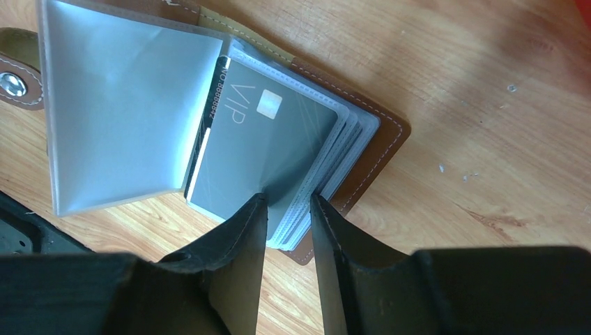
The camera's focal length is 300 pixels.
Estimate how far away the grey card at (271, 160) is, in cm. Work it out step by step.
Actual span: about 5.2 cm
Edge pixels: (206, 131), (308, 177)
Span in the image = sqrt((308 - 206)^2 + (177 - 131)^2) = 112 px
Distance from the camera = focal length * actual span / span in the image = 300 * 5.2 / 112 = 13.9 cm
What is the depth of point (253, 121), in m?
0.131
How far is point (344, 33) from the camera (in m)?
0.121
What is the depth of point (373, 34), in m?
0.118
